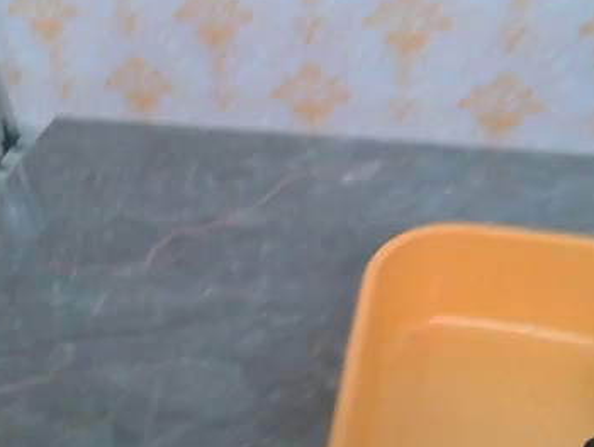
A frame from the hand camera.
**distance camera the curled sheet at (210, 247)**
curled sheet not found

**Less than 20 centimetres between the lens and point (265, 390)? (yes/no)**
no

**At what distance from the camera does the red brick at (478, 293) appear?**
not found

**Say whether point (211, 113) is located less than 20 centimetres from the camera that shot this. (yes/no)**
no

